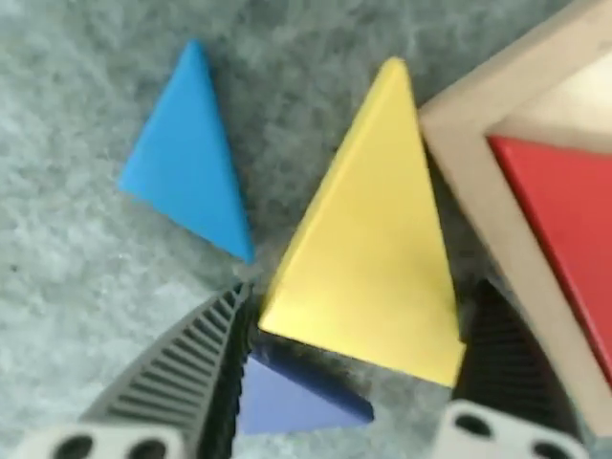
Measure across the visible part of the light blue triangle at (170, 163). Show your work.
Actual span: about 2.5 cm
Endpoints: (121, 176), (229, 149)
Apparent span = sqrt((229 - 121)^2 + (176 - 149)^2) = 111 px
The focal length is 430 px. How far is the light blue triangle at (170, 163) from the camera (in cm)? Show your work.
Distance from the camera = focal length * actual span / apparent span = 430 * 2.5 / 111 = 9.7 cm
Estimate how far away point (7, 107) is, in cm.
9.9
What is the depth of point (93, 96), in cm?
9.8
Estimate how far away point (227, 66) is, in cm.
9.6
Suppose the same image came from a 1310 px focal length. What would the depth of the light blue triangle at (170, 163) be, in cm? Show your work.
Distance from the camera = focal length * actual span / apparent span = 1310 * 2.5 / 111 = 29.5 cm
